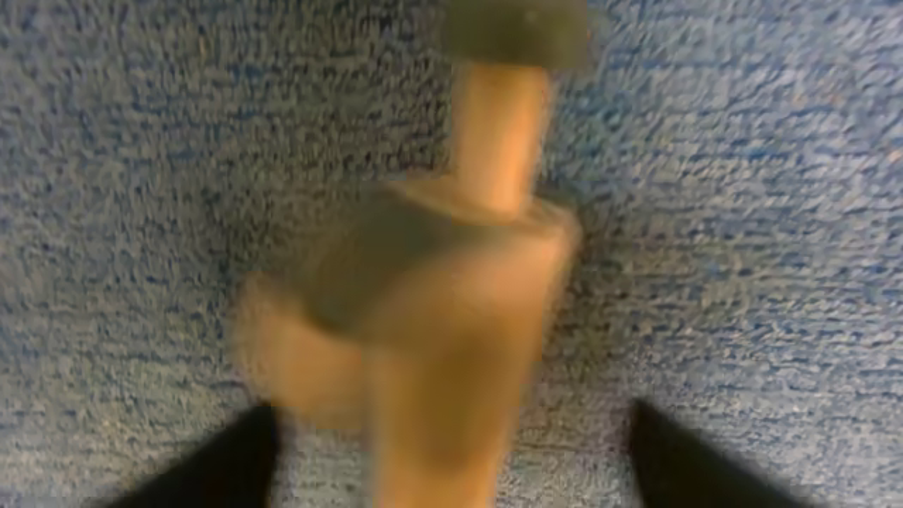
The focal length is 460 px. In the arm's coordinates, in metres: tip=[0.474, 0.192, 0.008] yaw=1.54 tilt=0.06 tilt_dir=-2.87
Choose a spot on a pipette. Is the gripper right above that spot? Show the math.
Pipette: at (459, 295)
Going straight down, the gripper lands at: (442, 425)
Offset right in the picture ≈ 0.004 m
Offset up in the picture ≈ 0.034 m
Picture right, in the arm's axes = (cos(yaw), sin(yaw)) = (cos(1.54), sin(1.54)) = (0.031, 1.000)
Picture up, in the arm's axes = (-sin(yaw), cos(yaw)) = (-1.000, 0.031)
Move = offset right * picture right + offset up * picture up = 0.004 * (0.031, 1.000) + 0.034 * (-1.000, 0.031) = (-0.034, 0.005) m
Goal = tip + move = (0.474, 0.192) + (-0.034, 0.005) = (0.440, 0.197) m
Distance to move = sqrt((-0.034)^2 + 0.005^2) = 0.034 m
Lined up (within 0.02 m)? 0.034 >= 0.02, so no
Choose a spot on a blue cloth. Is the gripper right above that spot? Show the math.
Blue cloth: at (141, 168)
Going straight down, the gripper lands at: (442, 425)
Offset right in the picture ≈ -0.060 m
Offset up in the picture ≈ 0.052 m
Picture right, in the arm's axes = (cos(yaw), sin(yaw)) = (cos(1.54), sin(1.54)) = (0.031, 1.000)
Picture up, in the arm's axes = (-sin(yaw), cos(yaw)) = (-1.000, 0.031)
Move = offset right * picture right + offset up * picture up = -0.060 * (0.031, 1.000) + 0.052 * (-1.000, 0.031) = (-0.054, -0.058) m
Goal = tip + move = (0.474, 0.192) + (-0.054, -0.058) = (0.420, 0.134) m
Distance to move = sqrt((-0.054)^2 + (-0.058)^2) = 0.079 m
Lined up (within 0.02 m)? 0.079 >= 0.02, so no
